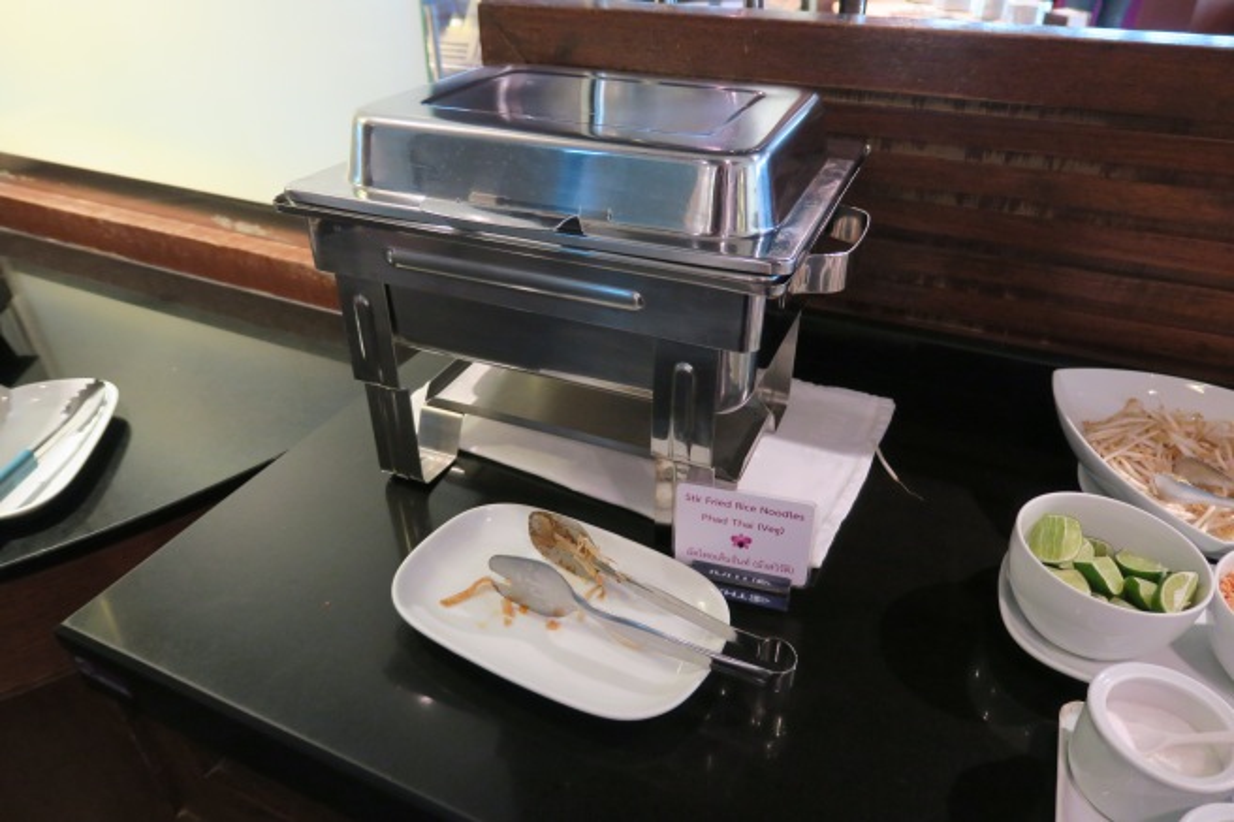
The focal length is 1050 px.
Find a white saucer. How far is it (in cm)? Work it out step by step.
Position in the image: (1088, 668)
Edges: (1003, 623), (1233, 681)
Span in the image = √((1233 - 1003)² + (681 - 623)²) = 237 px
Physical span ≈ 18.7 cm
Depth = focal length · physical span / span in the image = 1050 · 18.7 / 237 = 82.8 cm
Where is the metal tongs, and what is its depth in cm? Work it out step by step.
Position in the image: (569, 600)
Edges: (490, 567), (791, 679)
Span in the image = √((791 - 490)² + (679 - 567)²) = 321 px
Physical span ≈ 26.6 cm
Depth = focal length · physical span / span in the image = 1050 · 26.6 / 321 = 87.0 cm
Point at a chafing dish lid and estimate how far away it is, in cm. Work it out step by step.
Position in the image: (597, 162)
Edges: (292, 185), (851, 173)
Span in the image = √((851 - 292)² + (185 - 173)²) = 559 px
Physical span ≈ 44.5 cm
Depth = focal length · physical span / span in the image = 1050 · 44.5 / 559 = 83.6 cm
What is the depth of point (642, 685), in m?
0.805
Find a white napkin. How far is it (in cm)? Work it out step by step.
Position in the image: (775, 463)
Edges: (463, 448), (873, 456)
Span in the image = √((873 - 463)² + (456 - 448)²) = 410 px
Physical span ≈ 41.2 cm
Depth = focal length · physical span / span in the image = 1050 · 41.2 / 410 = 105.5 cm
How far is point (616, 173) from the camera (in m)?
0.800
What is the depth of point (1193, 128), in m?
0.966
